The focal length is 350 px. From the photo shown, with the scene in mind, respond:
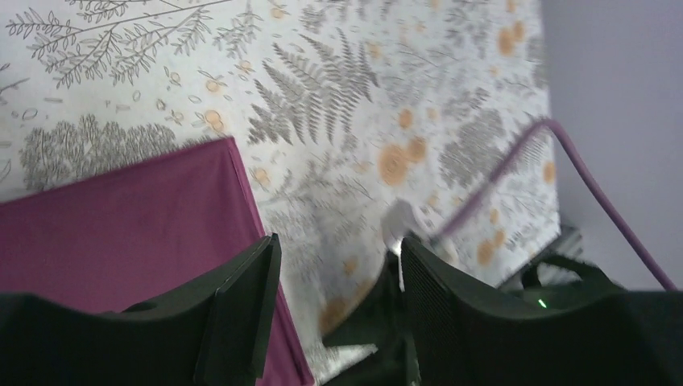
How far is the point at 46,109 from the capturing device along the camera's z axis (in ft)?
0.698

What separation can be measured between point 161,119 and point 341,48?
0.584 ft

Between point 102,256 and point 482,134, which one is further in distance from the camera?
point 482,134

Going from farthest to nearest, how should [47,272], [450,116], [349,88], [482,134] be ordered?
1. [482,134]
2. [450,116]
3. [349,88]
4. [47,272]

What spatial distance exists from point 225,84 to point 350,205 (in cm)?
16.2

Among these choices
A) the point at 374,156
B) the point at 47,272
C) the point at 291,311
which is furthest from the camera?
the point at 374,156

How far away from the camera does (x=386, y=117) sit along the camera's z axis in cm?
37.3

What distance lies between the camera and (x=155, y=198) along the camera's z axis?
0.823 feet

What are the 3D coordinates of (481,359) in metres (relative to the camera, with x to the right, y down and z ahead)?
(0.025, 0.029, 0.061)

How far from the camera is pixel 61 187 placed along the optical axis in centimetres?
21.9

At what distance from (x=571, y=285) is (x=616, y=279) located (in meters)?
0.614

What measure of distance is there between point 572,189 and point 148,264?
2.349ft

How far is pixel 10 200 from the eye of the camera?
0.206 metres

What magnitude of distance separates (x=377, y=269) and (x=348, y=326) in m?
0.076

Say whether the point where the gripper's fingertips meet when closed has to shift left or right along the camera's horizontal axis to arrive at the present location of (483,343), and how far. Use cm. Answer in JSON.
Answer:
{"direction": "right", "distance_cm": 2.7}

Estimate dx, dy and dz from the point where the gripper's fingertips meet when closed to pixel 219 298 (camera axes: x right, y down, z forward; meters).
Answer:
(-0.027, 0.005, -0.069)

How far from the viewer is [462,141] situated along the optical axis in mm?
451

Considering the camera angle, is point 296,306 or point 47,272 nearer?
point 47,272

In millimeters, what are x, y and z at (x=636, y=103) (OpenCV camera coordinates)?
(465, -148, 542)

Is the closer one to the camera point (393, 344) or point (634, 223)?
point (393, 344)

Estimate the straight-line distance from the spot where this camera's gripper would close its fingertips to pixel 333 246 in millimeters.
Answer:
198

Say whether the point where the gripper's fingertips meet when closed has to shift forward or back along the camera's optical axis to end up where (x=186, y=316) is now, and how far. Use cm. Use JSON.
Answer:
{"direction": "back", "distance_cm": 8.6}

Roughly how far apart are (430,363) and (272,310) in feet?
0.205

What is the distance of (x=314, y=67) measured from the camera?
0.319m

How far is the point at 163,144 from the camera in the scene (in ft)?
0.826

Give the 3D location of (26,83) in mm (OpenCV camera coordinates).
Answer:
(-191, -69, 207)

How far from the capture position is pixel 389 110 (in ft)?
1.231
